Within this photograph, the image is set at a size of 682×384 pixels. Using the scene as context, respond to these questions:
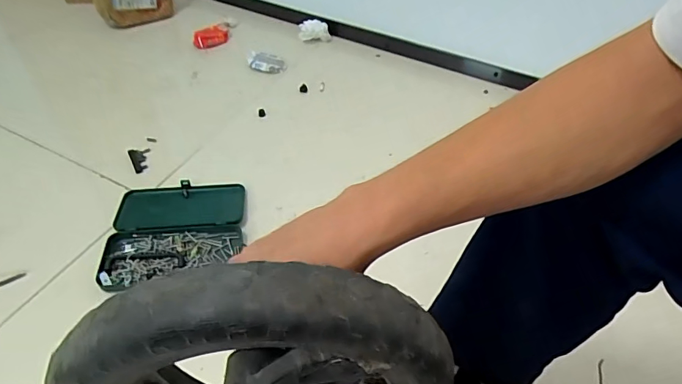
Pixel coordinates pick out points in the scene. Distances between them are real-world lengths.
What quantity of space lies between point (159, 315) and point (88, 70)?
1.159 metres

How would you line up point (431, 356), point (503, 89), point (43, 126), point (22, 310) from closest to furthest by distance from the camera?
1. point (431, 356)
2. point (22, 310)
3. point (43, 126)
4. point (503, 89)

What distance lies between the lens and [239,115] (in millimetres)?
1113

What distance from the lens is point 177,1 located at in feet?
4.709

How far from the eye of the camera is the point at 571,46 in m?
0.868

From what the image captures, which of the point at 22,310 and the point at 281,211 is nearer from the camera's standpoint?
the point at 22,310

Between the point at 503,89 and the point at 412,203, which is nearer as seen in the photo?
the point at 412,203

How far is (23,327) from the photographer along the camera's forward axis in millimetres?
719

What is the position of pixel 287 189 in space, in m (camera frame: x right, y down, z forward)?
(-0.113, -0.005, 0.972)

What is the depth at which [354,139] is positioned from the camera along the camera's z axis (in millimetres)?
1108

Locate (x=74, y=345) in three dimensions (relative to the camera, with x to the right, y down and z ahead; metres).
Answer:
(-0.142, 0.081, 0.245)

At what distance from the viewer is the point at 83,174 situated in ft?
3.225

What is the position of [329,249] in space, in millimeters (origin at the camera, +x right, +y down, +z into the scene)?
(-7, 36, 291)

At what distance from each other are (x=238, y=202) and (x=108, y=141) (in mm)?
341

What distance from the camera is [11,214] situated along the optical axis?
929 mm

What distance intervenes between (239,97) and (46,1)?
802 mm

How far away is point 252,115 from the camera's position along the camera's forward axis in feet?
3.685

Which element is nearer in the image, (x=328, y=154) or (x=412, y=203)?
(x=412, y=203)

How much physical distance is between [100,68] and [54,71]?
14.4 centimetres

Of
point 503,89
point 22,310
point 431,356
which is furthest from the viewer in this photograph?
point 503,89

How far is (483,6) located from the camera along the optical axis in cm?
115.1

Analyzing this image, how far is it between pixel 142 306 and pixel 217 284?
0.129ft

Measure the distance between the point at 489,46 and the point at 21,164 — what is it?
3.838ft
